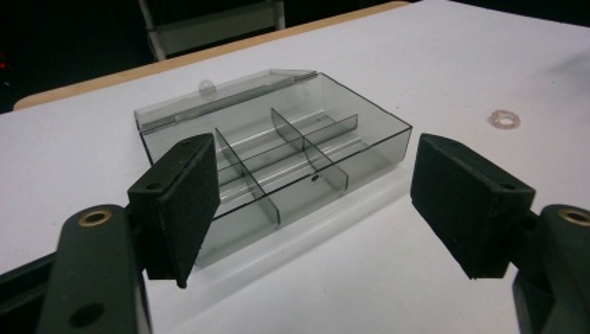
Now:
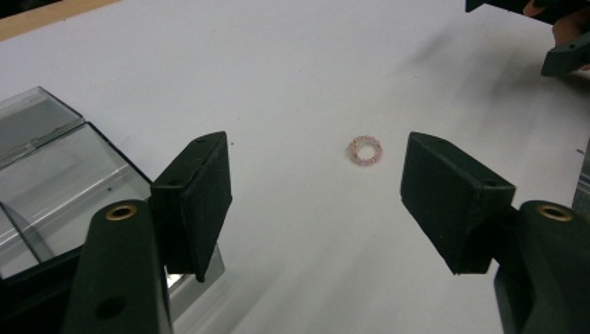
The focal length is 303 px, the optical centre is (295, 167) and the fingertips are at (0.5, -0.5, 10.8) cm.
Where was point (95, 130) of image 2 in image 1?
[326, 76]
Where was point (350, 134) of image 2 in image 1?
[492, 109]
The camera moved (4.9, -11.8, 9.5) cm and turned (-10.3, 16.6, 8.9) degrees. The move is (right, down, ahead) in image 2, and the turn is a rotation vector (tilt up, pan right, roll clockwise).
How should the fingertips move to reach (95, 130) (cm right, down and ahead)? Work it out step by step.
Match in image 1: (326, 76)
Lens distortion: small
With the camera's turn undone = (326, 76) rotated by (10.3, -16.6, -8.9) degrees = (216, 13)
Disparity in x = 216 − 95 = 121 px
Pixels from centre = 216 − 295 = -79 px
Depth = (focal length × move right − pixels from centre × move ahead) ÷ disparity = (303 × 4.9 − (-79) × 9.5) ÷ 121 = (1484.7 − (-750.5)) ÷ 121 = 2235.2 ÷ 121 = 18.5 cm
Right of the camera ≈ -12.4 cm
Down from the camera ≈ -2.3 cm
From the fingertips = (right, down, depth) − fingertips = (-12.4, -2.3, 18.5) − (0.5, -0.5, 10.8) = (-12.9, -1.8, 7.7) cm
Between the fingers? no
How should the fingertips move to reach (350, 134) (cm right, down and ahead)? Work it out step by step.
Match in image 1: (492, 109)
Lens distortion: small
With the camera's turn undone = (492, 109) rotated by (10.3, -16.6, -8.9) degrees = (378, 39)
Disparity in y = 39 − 134 = -95 px
Pixels from centre = 39 − 167 = -128 px
Depth = (focal length × move down − pixels from centre × move ahead) ÷ disparity = (303 × (-11.8) − (-128) × 9.5) ÷ (-95) = (-3575.4 − (-1216)) ÷ (-95) = -2359.4 ÷ (-95) = 24.8 cm
Right of the camera = (x − centre x) × depth ÷ focal length = (350 − 295) × 24.8 ÷ 303 = 4.5 cm
Down from the camera = (y − centre y) × depth ÷ focal length = (134 − 167) × 24.8 ÷ 303 = -2.7 cm
From the fingertips = (right, down, depth) − fingertips = (4.5, -2.7, 24.8) − (0.5, -0.5, 10.8) = (4.0, -2.2, 14.0) cm
Between the fingers? no
